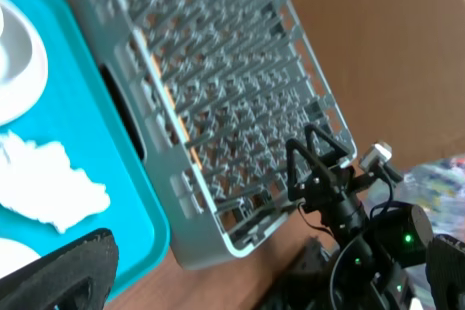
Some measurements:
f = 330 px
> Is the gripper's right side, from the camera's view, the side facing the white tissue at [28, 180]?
no
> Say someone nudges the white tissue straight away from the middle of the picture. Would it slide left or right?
left
